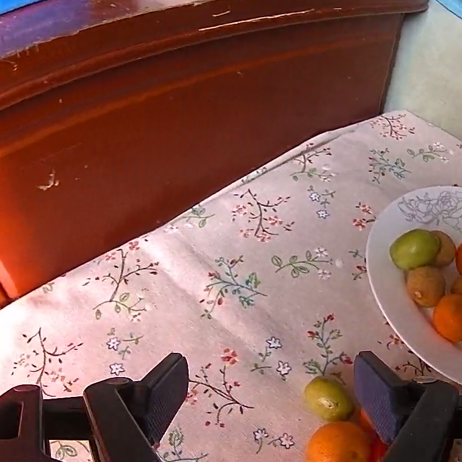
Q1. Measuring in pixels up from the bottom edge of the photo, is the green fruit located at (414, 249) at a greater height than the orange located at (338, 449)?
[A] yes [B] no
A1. [A]

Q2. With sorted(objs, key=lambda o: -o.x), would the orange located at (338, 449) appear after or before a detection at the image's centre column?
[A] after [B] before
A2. [B]

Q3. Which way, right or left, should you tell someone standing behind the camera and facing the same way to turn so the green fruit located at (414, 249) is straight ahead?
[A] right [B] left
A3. [A]

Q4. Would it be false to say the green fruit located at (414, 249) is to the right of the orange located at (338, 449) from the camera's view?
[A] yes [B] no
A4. [B]

